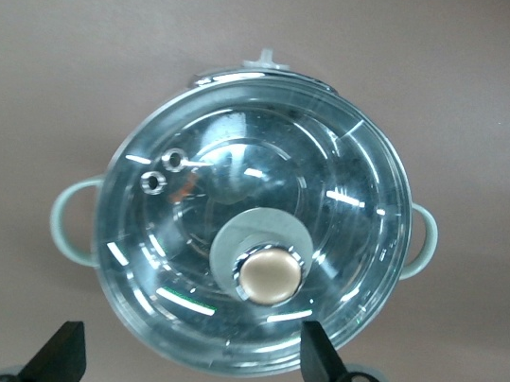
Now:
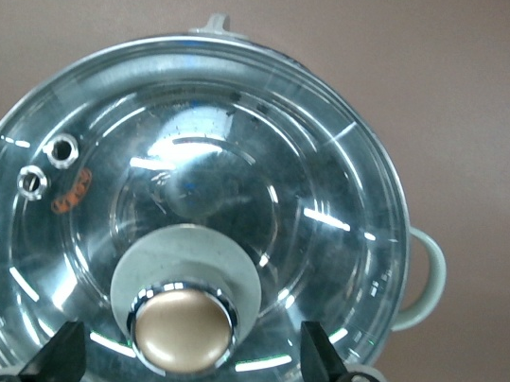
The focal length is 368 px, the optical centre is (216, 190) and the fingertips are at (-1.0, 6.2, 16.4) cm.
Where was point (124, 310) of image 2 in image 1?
[222, 267]
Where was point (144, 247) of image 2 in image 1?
[234, 224]
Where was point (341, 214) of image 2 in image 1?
[358, 195]
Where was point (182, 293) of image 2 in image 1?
[271, 251]
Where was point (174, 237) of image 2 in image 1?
[255, 216]
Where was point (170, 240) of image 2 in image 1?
[253, 218]
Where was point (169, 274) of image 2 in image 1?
[254, 241]
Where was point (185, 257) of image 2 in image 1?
[263, 229]
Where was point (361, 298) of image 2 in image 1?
[373, 262]
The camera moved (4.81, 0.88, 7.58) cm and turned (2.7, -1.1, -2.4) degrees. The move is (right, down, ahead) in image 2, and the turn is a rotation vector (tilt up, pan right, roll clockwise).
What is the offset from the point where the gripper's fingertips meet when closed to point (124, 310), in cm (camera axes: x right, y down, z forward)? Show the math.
Match in image 1: (222, 267)
Lens distortion: small
With the camera's turn undone = (222, 267) rotated by (-2.7, 1.1, 2.4) degrees = (226, 286)
Parallax in x = 226 - 124 = 102 px
Pixels from centre = 226 - 216 = 10 px
Depth = (focal length · move right - pixels from centre · move ahead) / parallax = (368 · 4.81 - 10 · 7.58) / 102 = (1770.08 - 75.8) / 102 = 1694.28 / 102 = 16.6 cm
Right of the camera = (x - centre x) · depth / focal length = (124 - 216) · 16.6 / 368 = -4.2 cm
Down from the camera = (y - centre y) · depth / focal length = (310 - 190) · 16.6 / 368 = 5.4 cm
Offset = (right, down, depth) - fingertips = (-4.2, 5.4, 16.6) - (-1.0, 6.2, 16.4) = (-3.2, -0.8, 0.2) cm
Would closing now pinch that exact spot? maybe
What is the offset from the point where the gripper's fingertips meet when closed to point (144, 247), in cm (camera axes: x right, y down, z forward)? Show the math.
Match in image 1: (234, 224)
Lens distortion: small
With the camera's turn undone = (234, 224) rotated by (-2.7, 1.1, 2.4) degrees = (239, 243)
Parallax in x = 239 - 144 = 95 px
Pixels from centre = 239 - 216 = 23 px
Depth = (focal length · move right - pixels from centre · move ahead) / parallax = (368 · 4.81 - 23 · 7.58) / 95 = (1770.08 - 174.34) / 95 = 1595.74 / 95 = 16.8 cm
Right of the camera = (x - centre x) · depth / focal length = (144 - 216) · 16.8 / 368 = -3.3 cm
Down from the camera = (y - centre y) · depth / focal length = (247 - 190) · 16.8 / 368 = 2.6 cm
Offset = (right, down, depth) - fingertips = (-3.3, 2.6, 16.8) - (-1.0, 6.2, 16.4) = (-2.3, -3.6, 0.4) cm
Would closing now pinch that exact spot? no
